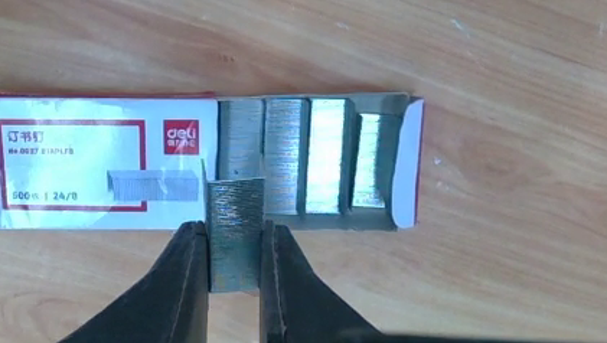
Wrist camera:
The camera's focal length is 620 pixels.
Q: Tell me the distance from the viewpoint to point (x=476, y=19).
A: Maybe 0.184 m.
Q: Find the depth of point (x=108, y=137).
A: Estimated at 0.169 m.
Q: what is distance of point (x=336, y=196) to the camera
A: Depth: 0.186 m.
